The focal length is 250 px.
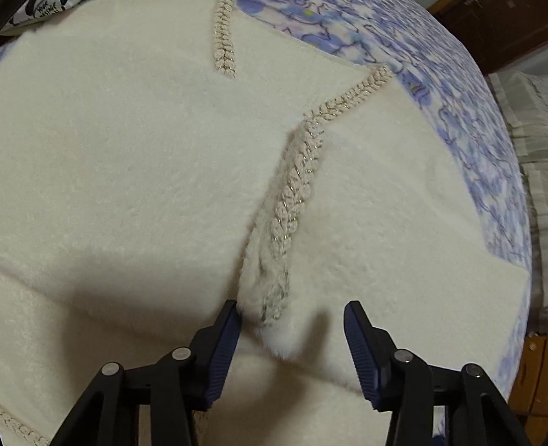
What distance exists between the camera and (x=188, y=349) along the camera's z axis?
7.6 centimetres

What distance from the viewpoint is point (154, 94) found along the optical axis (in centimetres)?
13.9

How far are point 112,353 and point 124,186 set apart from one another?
9.0 cm

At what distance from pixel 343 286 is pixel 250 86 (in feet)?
0.511

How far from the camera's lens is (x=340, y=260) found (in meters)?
0.151

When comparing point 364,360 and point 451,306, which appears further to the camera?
point 451,306

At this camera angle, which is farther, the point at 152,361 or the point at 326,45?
the point at 326,45

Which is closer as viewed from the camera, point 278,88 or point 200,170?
point 200,170

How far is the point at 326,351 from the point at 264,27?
0.927ft

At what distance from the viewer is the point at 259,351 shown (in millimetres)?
128

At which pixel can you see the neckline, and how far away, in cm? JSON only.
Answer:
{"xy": [223, 49], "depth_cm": 16.7}

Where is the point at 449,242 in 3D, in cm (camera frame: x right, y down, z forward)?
(17.8, 1.7, 21.0)

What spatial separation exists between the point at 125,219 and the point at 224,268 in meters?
0.062

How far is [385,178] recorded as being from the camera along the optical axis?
0.621 feet

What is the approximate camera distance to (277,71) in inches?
7.18

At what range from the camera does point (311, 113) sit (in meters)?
0.183

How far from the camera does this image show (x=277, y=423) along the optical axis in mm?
117

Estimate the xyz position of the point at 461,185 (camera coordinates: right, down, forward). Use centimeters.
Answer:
(22.4, -5.0, 24.0)
